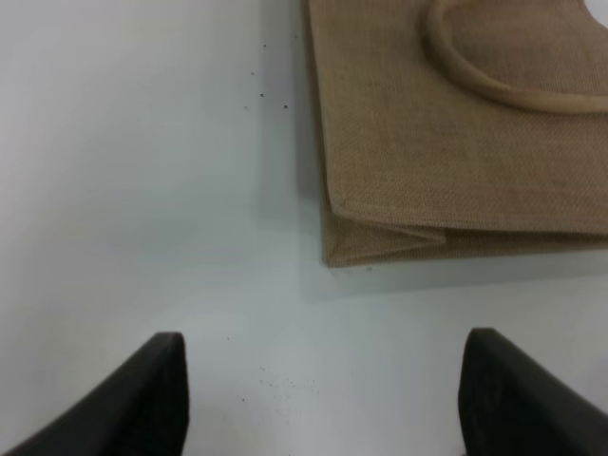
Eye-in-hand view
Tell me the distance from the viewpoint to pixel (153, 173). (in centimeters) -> 45 centimeters.
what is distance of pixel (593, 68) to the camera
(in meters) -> 0.45 meters.
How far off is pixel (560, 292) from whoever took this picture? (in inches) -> 15 inches.
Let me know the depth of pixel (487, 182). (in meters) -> 0.38 meters.
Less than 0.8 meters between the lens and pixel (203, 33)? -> Yes.
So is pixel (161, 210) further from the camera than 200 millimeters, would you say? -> Yes.
